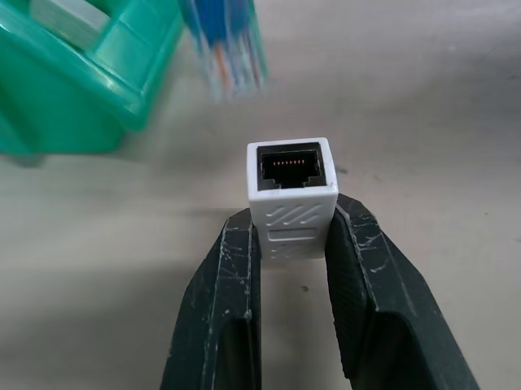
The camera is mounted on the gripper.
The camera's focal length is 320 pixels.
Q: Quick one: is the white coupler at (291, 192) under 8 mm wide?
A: no
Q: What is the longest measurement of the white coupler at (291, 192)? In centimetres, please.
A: 3.4 cm, roughly.
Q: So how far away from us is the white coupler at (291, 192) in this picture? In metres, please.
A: Approximately 0.076 m.
